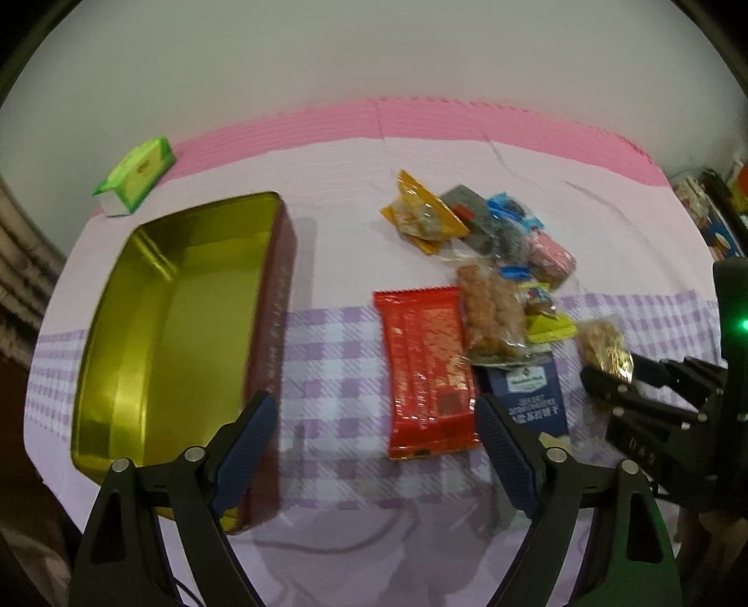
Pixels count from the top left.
Edge to edge, how wide is the red packet near (425, 364) in millimeters? 52 mm
How far does the open toffee tin near (276, 289) lie from the point of view of this shot in millimeters? 183 mm
Tell me how far into the scene the dark blue cracker packet near (533, 396) sits, measured from the camera. Give it in millimeters. 159 mm
